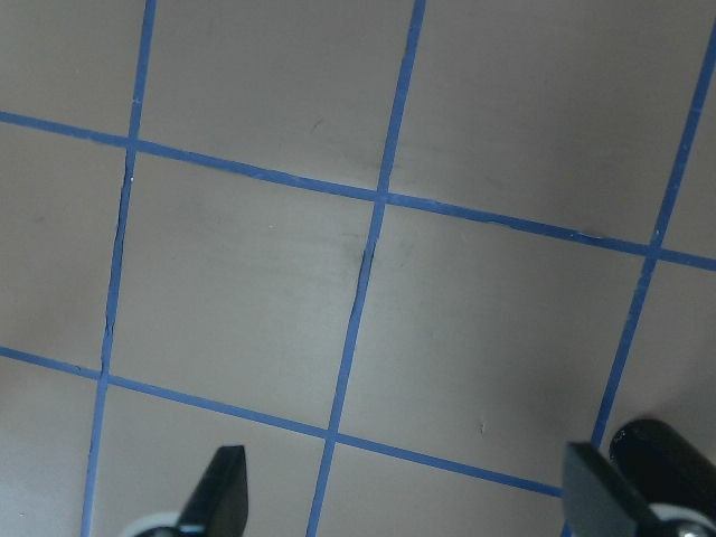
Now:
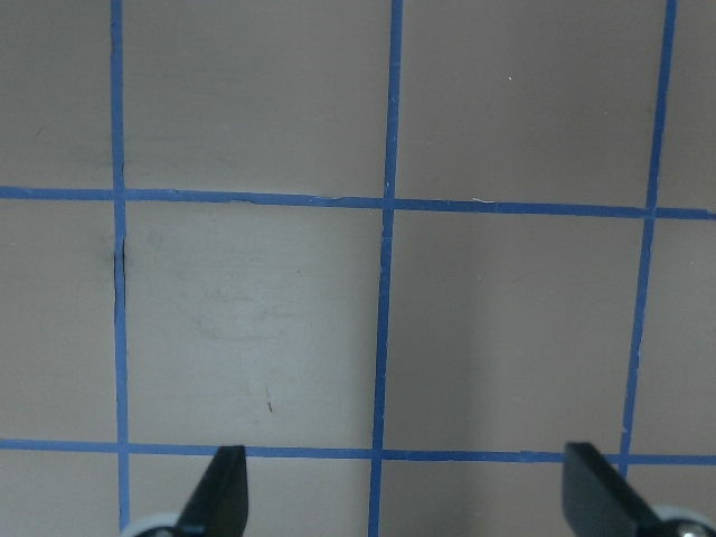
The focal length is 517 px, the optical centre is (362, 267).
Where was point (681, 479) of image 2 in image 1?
out of view
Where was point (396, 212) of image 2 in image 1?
[659, 262]
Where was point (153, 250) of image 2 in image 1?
[402, 256]
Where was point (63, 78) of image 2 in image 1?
[351, 75]
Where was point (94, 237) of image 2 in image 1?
[348, 234]
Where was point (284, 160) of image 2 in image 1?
[554, 190]
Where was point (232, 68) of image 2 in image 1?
[522, 90]
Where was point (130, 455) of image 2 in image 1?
[336, 444]
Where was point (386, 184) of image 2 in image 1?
[656, 231]
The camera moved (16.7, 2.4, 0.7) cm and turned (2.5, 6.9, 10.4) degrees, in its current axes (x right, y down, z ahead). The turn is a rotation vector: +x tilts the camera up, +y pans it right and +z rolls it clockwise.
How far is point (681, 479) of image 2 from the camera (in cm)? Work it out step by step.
In image 1: out of view, so can't triangulate
Depth ≈ 50.5 cm
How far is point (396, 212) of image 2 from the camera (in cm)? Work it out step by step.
In image 1: (659, 262)
Lens distortion: small
Corrected for the turn = (659, 262) rotated by (-2.5, -6.9, -10.4) degrees = (578, 239)
Parallax in x = 578 - 396 = 182 px
Pixels from centre = 578 - 362 = 216 px
Depth = (focal length × move right - pixels from centre × move ahead) / parallax = (517 × 16.7 - 216 × 0.7) / 182 = (8633.9 - 151.2) / 182 = 8482.7 / 182 = 46.6 cm
